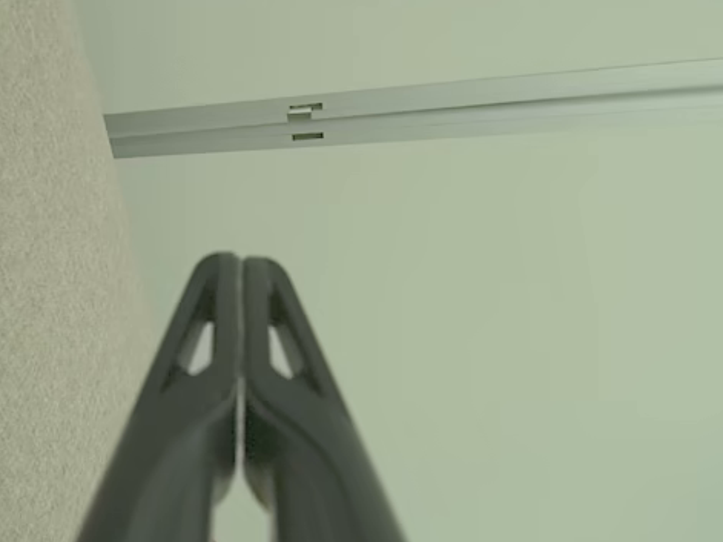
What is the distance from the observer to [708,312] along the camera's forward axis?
1022 mm

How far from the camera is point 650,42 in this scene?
0.795m

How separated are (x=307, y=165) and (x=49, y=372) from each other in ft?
1.836

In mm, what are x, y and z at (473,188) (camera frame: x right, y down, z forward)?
(123, -96, 888)

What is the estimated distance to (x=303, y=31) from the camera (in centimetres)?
74.1

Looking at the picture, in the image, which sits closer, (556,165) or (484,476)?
(556,165)

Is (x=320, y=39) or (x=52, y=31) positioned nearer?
(x=52, y=31)

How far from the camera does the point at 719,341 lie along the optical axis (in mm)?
1046

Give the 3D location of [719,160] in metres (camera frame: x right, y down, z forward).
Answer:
(0.380, -0.122, 0.894)

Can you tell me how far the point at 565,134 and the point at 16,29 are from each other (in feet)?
2.189

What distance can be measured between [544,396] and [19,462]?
92.0 centimetres

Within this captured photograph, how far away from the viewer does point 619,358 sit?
1.078 m

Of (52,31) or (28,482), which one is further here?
(52,31)

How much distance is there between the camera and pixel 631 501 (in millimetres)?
1240

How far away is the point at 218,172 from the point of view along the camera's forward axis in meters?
0.839

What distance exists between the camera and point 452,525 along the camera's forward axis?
129.4 cm

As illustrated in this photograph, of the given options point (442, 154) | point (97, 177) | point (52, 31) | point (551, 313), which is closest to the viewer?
point (52, 31)

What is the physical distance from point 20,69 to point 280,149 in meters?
0.536

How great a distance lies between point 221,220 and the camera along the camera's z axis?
34.63 inches

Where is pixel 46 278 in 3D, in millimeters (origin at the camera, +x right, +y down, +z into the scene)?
(-140, 3, 317)

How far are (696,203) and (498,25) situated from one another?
335 millimetres

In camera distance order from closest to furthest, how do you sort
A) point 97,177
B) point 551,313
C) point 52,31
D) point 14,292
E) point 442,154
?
point 14,292 → point 52,31 → point 97,177 → point 442,154 → point 551,313

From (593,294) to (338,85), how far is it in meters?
0.437
